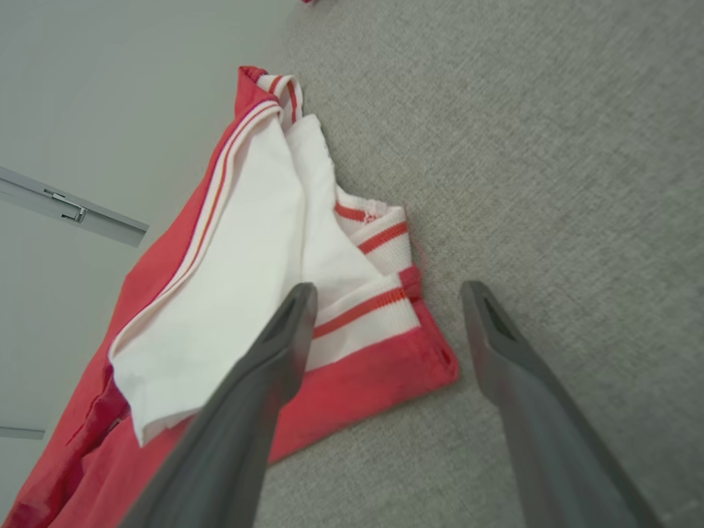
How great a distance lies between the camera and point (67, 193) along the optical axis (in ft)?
2.378

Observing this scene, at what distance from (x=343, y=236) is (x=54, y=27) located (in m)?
0.698

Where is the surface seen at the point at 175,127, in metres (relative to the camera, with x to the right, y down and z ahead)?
(-0.319, -0.249, 0.683)

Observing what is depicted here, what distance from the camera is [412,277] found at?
110mm

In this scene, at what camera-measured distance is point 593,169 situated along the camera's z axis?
0.087 m

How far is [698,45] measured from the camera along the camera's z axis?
0.077m

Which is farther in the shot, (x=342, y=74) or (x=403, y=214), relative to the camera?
(x=342, y=74)

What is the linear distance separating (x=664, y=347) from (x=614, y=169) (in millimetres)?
42

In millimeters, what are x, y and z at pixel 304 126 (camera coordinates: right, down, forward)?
(-22, -64, 173)

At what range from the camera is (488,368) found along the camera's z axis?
0.258ft

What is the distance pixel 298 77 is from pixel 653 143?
0.186 metres

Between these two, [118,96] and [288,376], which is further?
[118,96]

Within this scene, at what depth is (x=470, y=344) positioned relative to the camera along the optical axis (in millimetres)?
90

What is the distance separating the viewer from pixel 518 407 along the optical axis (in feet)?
0.223

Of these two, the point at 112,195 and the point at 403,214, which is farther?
the point at 112,195

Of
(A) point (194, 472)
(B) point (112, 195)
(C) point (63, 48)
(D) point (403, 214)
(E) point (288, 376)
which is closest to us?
(A) point (194, 472)

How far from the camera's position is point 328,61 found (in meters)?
0.193

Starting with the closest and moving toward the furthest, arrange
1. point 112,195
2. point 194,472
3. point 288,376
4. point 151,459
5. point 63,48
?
point 194,472 < point 288,376 < point 151,459 < point 63,48 < point 112,195

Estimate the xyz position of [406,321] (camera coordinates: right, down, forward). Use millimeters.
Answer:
(16, 16, 104)

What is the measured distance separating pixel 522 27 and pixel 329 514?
0.555 ft

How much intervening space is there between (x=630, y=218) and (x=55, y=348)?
1.224 m

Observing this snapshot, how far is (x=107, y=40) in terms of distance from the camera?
22.49 inches

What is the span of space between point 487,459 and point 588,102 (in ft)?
0.318
